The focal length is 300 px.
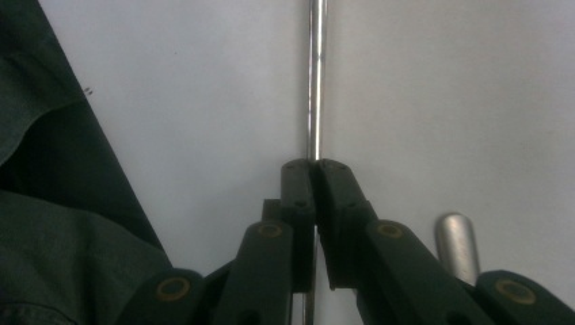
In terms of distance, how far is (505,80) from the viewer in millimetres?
107

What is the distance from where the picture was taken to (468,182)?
11.3cm

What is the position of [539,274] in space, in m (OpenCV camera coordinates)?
(0.101, 0.045, 0.117)

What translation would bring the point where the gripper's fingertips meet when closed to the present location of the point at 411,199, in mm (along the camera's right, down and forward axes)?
(39, 8, 1)

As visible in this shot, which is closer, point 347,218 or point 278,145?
point 347,218

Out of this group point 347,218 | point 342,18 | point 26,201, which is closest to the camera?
point 347,218

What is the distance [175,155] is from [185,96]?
0.022 meters

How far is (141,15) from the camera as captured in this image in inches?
4.16

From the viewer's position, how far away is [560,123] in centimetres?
10.9

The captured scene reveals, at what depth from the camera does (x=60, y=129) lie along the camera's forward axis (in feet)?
0.528

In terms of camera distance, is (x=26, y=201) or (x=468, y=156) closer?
(x=468, y=156)

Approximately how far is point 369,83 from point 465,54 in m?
0.036

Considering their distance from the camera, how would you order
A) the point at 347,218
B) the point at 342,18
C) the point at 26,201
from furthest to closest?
the point at 26,201 → the point at 342,18 → the point at 347,218

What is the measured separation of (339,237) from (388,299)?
0.020 meters

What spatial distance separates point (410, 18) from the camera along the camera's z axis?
0.344ft

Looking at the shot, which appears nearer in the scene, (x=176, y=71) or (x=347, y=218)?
(x=347, y=218)

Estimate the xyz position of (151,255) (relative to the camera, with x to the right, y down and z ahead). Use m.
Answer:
(-0.079, 0.054, 0.171)

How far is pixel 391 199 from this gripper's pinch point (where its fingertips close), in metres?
0.032

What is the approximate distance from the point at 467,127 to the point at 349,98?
0.046 meters

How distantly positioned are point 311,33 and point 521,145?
89mm

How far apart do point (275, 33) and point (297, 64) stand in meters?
0.013

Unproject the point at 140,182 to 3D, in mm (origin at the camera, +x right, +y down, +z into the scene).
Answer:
(-57, 8, 113)

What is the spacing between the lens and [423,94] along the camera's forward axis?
108mm

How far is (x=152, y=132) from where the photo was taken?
11.1 centimetres

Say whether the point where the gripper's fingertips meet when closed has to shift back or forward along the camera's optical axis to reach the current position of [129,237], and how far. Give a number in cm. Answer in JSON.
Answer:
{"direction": "forward", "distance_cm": 5.7}

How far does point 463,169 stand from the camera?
4.41 inches

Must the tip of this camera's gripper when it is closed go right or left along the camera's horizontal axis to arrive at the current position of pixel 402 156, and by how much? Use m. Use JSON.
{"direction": "right", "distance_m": 0.035}
